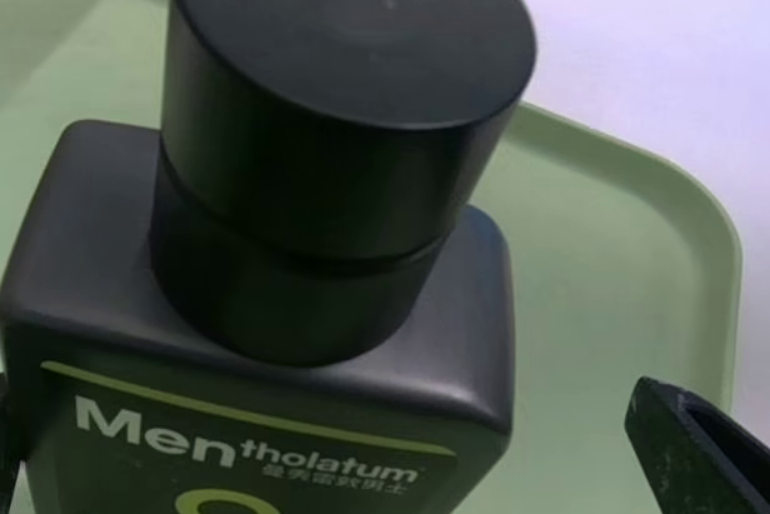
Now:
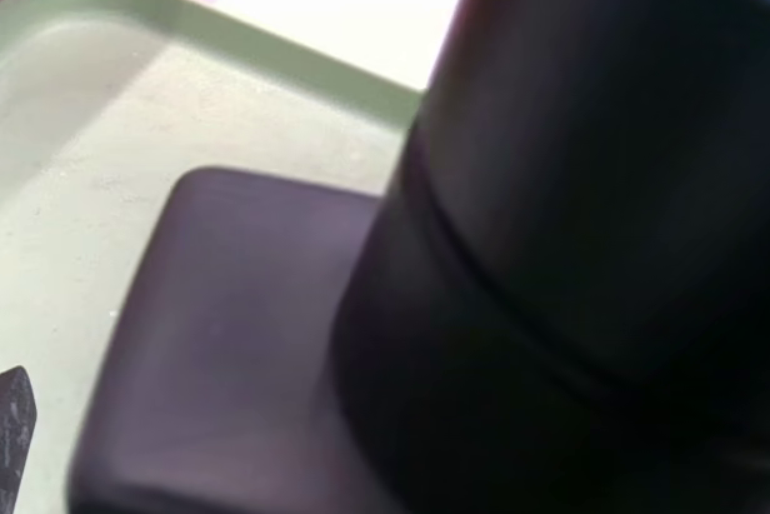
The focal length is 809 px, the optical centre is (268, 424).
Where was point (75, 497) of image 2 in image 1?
[1, 305]
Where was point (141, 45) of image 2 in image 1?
out of view
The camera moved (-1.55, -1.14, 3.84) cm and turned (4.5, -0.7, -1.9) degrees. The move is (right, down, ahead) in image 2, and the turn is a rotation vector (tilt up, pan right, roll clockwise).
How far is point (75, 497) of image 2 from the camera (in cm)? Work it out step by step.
Same point in image 1: (1, 305)
Lens distortion: small
With the camera's turn undone = (1, 305) rotated by (-4.5, 0.7, 1.9) degrees = (17, 361)
Parallax in y = 361 - 497 = -136 px
Pixels from centre = 361 - 424 = -63 px
Depth = (focal length × move down - pixels from centre × move ahead) / parallax = (809 × (-1.14) - (-63) × 3.84) / (-136) = (-922.26 - (-241.92)) / (-136) = -680.34 / (-136) = 5.0 cm
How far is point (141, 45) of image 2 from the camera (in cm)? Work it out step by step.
Same point in image 1: out of view, so can't triangulate
Depth by eye ≈ 24.8 cm
